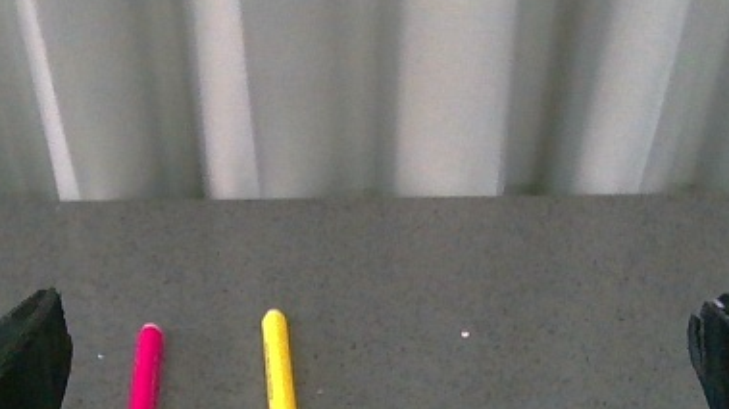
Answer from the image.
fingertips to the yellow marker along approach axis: 23.3 centimeters
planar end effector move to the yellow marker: Left 2.3 centimeters, down 28.2 centimeters
